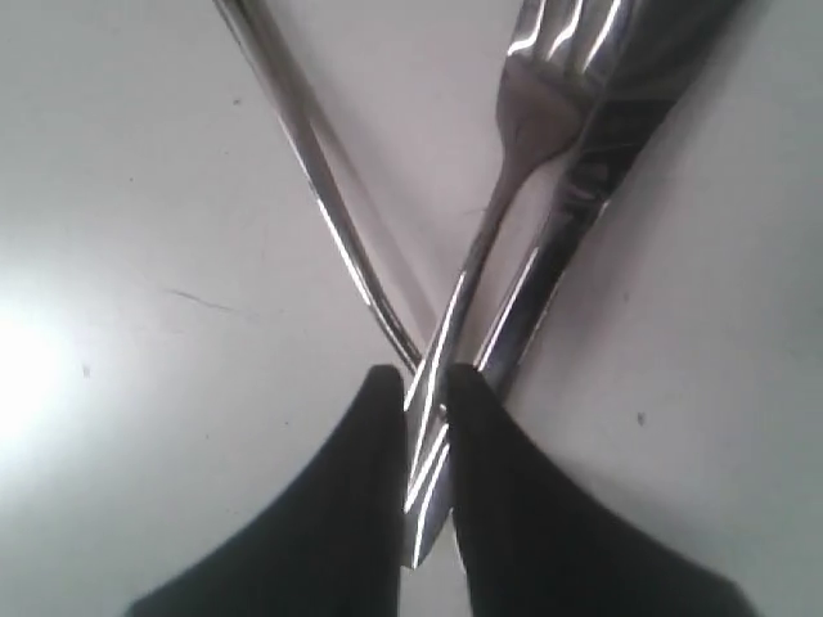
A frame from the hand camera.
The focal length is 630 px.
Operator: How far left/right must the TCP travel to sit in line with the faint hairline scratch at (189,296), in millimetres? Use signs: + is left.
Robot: 80
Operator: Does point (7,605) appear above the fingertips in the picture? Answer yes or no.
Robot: no
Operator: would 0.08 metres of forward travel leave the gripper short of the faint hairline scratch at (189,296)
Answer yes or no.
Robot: yes
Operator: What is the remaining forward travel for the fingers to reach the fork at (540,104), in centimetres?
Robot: 5.3
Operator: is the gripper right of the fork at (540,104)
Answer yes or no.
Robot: no
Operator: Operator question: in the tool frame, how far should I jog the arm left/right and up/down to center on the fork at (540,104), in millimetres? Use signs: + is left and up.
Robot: -29, 60
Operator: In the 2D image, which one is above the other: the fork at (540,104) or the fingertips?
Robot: the fork at (540,104)
